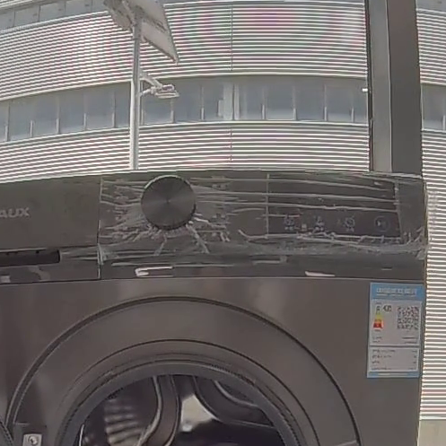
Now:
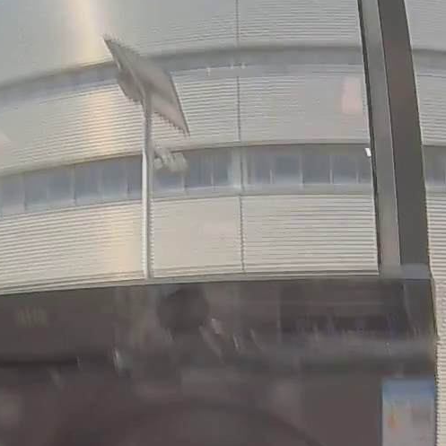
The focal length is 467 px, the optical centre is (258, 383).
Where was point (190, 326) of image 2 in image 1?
[176, 221]
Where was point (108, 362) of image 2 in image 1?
[90, 257]
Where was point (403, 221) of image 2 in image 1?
[394, 149]
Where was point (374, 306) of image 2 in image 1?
[365, 204]
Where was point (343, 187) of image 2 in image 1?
[337, 123]
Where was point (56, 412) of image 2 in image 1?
[38, 309]
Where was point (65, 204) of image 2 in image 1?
[51, 128]
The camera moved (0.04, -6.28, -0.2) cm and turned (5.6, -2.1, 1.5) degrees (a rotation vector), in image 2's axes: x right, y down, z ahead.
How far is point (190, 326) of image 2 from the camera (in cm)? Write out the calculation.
Same point in image 1: (176, 221)
Lens distortion: too large to triangulate
Estimated depth ≈ 50.7 cm
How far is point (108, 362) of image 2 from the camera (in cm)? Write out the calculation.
Same point in image 1: (90, 257)
Lens distortion: too large to triangulate
Estimated depth ≈ 51.4 cm
